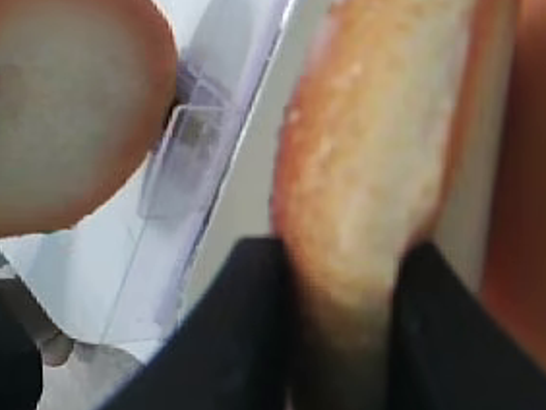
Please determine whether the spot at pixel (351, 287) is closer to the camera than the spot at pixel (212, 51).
yes

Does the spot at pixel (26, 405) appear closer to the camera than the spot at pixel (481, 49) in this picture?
no

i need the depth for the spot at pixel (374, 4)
roughly 0.113 metres

